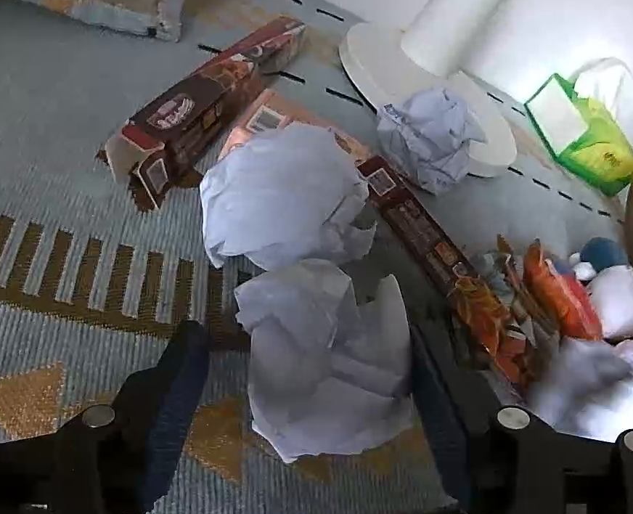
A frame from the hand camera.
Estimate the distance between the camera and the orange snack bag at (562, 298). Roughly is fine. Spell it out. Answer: eight inches
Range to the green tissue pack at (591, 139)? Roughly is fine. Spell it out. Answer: fifteen inches
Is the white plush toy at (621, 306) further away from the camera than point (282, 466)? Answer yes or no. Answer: yes
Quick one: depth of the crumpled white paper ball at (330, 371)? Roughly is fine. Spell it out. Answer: four inches
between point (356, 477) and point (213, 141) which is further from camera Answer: point (213, 141)
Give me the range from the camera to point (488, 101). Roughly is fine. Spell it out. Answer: thirteen inches
